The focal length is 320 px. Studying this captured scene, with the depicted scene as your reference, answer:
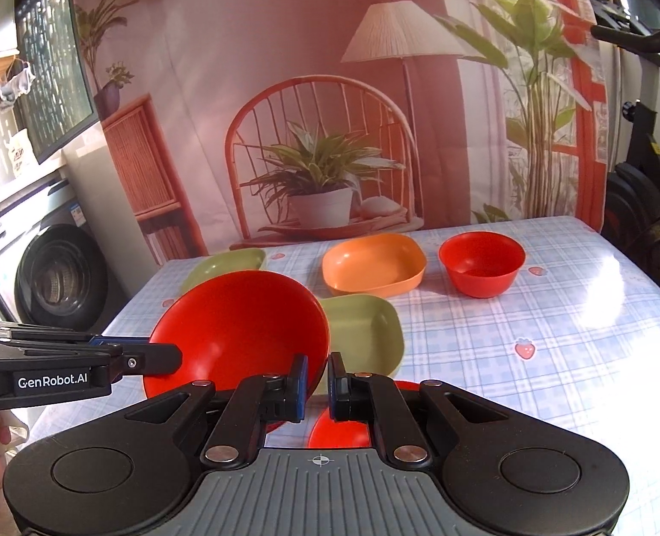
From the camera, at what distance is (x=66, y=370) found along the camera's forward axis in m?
0.088

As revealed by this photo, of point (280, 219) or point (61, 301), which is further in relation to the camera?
point (61, 301)

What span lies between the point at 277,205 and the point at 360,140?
24.2 cm

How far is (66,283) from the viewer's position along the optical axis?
1.126 meters

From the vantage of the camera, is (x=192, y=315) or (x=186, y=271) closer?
(x=192, y=315)

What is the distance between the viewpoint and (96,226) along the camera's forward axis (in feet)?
4.094

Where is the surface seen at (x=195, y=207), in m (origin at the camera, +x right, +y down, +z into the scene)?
(-0.335, -0.155, 0.742)

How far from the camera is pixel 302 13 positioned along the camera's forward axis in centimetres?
48.0

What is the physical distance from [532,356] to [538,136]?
52.1cm

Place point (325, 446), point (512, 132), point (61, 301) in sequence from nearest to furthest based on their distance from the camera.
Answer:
1. point (325, 446)
2. point (512, 132)
3. point (61, 301)

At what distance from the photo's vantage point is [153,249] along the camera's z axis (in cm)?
82.5

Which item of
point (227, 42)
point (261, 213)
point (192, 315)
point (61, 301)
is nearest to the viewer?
point (192, 315)

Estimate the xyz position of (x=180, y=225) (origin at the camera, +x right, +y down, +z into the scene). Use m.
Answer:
(-0.390, -0.116, 0.769)

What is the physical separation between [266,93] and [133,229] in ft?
3.353

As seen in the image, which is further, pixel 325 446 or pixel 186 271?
pixel 186 271

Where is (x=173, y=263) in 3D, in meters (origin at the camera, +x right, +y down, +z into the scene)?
(-0.383, -0.014, 0.718)

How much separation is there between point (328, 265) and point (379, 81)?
0.384 metres

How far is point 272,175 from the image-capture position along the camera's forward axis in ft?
2.242

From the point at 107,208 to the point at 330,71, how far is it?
122.0 cm

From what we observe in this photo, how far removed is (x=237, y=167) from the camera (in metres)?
0.680

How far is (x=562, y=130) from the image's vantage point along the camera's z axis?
0.525m

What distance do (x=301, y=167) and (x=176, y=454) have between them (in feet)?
2.187

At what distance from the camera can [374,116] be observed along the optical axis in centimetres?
59.2
